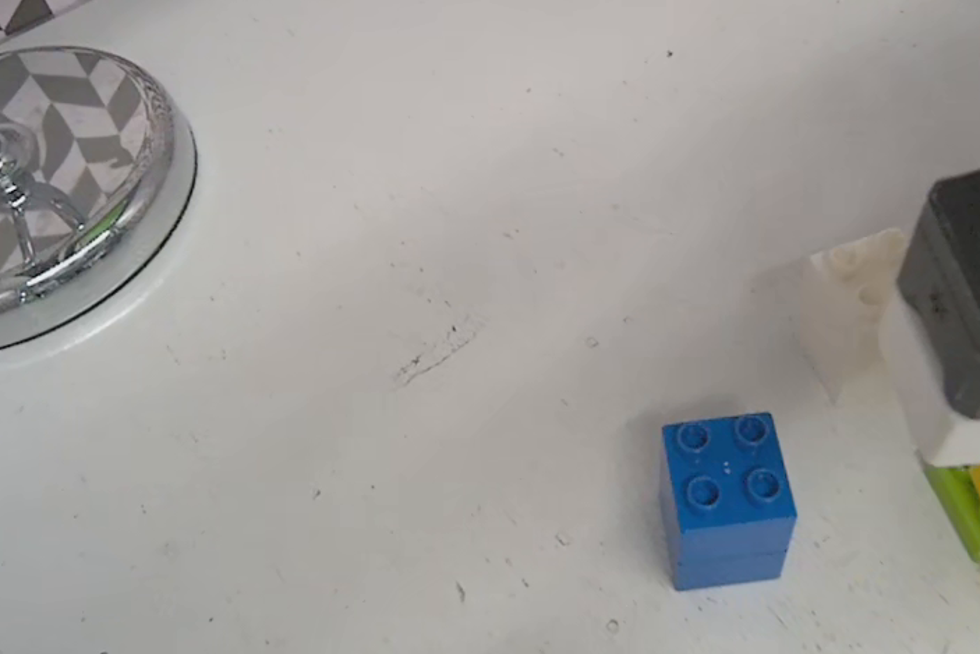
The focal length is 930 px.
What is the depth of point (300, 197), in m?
0.37
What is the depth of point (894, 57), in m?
0.39
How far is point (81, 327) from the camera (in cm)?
33.9
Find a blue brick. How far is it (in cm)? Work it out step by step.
Location: (726, 506)
Edges: (663, 508), (791, 491)
Size in pixels = √((791 - 663)² + (508 - 491)²) = 129 px
Actual size ≈ 3.3 cm
Depth = focal length · actual size / size in pixels = 930 · 3.3 / 129 = 23.8 cm
